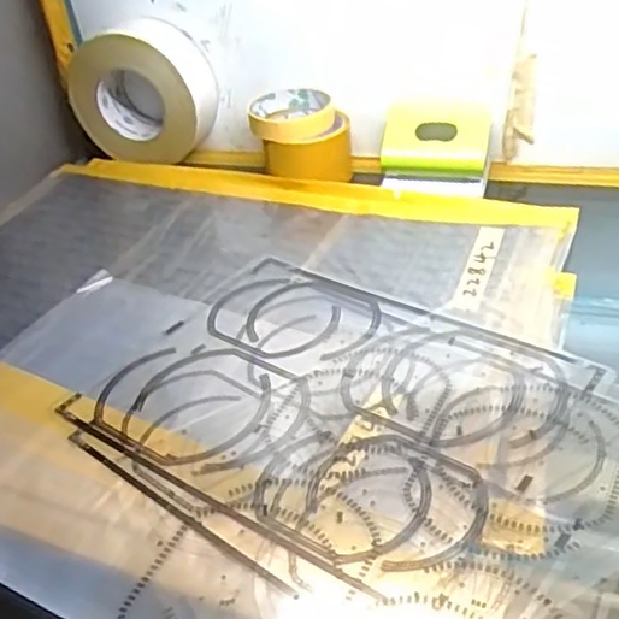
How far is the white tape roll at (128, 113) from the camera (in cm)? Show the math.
Edge pixels: (67, 91), (218, 91)
Physical size ≈ 15.8 cm
Apparent size = 218 - 67 = 151 px
Focal length ≈ 740 px
Distance from the camera = focal length · physical size / apparent size = 740 · 15.8 / 151 = 77.4 cm
